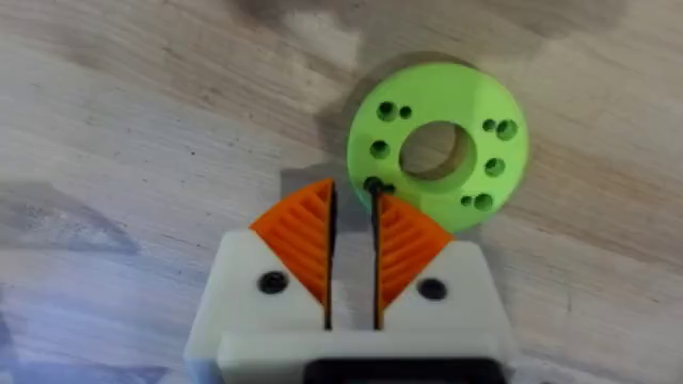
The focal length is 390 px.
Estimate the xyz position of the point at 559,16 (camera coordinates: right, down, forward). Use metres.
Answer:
(0.106, -0.084, 0.193)

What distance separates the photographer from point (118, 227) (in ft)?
0.772

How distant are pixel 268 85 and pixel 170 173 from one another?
7.7 cm

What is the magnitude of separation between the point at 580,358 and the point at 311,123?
23.6cm

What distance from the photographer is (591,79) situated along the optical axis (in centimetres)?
20.3

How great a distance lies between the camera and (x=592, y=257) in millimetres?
236

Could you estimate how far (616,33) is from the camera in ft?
0.640

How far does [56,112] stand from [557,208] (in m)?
0.287

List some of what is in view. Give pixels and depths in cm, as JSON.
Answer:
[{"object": "green disc", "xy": [438, 146], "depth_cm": 21.1}, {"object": "small dark screw", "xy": [372, 189], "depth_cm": 20.4}]

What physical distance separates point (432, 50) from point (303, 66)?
6.7 centimetres

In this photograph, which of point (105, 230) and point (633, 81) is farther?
point (105, 230)

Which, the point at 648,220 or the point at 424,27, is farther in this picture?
the point at 648,220

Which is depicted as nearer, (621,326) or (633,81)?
(633,81)

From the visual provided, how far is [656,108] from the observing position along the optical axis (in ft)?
0.678

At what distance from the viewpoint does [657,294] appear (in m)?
0.244

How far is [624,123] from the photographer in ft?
0.688

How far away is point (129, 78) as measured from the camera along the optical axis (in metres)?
0.207

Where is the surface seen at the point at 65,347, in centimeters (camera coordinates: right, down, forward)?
(-19.1, 11.0, 26.5)
